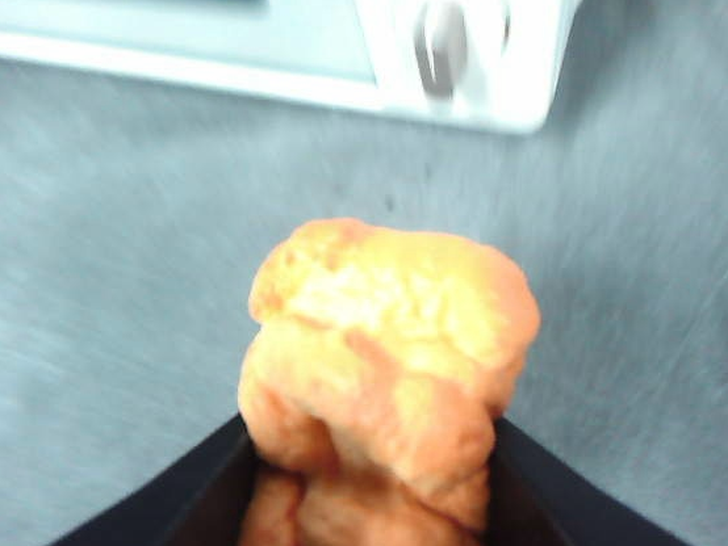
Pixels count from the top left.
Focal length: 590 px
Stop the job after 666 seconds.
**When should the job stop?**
After 666 seconds

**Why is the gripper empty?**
It isn't; it's holding a lumpy object

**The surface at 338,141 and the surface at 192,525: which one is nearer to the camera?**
surface at 192,525

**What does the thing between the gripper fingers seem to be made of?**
Possibly bread or dough

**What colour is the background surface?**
Bluish grey

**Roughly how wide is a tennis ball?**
About 6.7 cm

